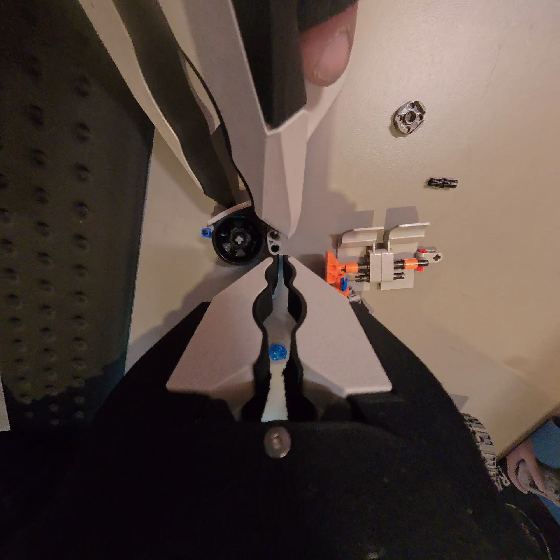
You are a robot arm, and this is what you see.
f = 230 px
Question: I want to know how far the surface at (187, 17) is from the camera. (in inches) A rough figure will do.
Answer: 2 in

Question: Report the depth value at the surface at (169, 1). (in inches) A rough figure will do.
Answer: 2 in

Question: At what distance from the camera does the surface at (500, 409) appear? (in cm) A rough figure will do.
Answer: 23 cm

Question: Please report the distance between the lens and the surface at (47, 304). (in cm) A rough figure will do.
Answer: 17 cm

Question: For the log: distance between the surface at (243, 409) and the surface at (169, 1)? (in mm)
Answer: 268 mm

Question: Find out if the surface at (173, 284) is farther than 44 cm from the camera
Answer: no

